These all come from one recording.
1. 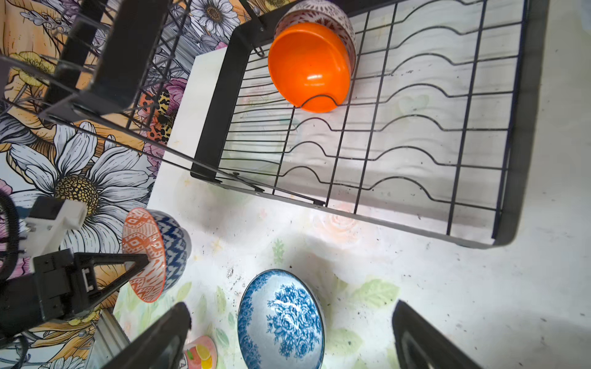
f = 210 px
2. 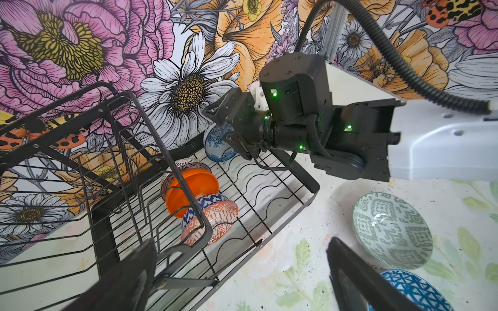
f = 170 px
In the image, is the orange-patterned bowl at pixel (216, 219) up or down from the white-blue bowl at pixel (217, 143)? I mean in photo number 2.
down

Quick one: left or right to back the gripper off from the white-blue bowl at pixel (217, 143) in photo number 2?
right

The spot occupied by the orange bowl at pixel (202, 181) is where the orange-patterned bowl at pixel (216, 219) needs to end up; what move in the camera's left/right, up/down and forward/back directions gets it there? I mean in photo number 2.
1.4 inches left, 2.3 inches up and 1.9 inches forward

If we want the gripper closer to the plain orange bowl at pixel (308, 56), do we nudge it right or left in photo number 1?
right

